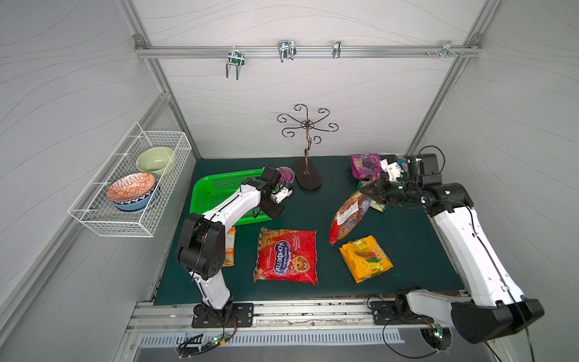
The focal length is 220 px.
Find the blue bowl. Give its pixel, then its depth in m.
(138, 204), 0.580 m
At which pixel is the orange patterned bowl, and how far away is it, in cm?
(127, 187), 64.3 cm
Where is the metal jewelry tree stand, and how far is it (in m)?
(307, 173), 1.145 m
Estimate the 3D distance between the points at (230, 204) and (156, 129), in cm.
58.7
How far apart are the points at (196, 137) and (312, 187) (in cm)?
66.1
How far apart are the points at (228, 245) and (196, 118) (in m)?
0.62
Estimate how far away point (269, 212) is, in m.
0.81
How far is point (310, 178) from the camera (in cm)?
113.8
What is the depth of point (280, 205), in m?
0.82
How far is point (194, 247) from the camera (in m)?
0.49
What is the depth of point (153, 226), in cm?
51.3
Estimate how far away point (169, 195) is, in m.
0.68
